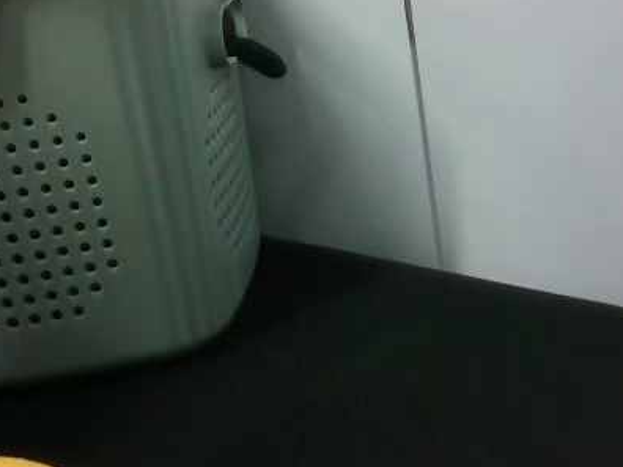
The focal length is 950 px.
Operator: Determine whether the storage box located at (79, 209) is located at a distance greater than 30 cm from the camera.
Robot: yep
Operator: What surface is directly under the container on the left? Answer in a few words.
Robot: A black surface
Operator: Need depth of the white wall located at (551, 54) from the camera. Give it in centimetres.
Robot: about 43.4 cm
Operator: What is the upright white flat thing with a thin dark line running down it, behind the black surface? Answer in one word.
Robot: Wall
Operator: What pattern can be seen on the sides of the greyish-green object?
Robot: Its sides have rows of small round holes.
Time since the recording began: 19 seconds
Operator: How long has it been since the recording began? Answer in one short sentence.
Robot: It has been 19 seconds since the recording began.
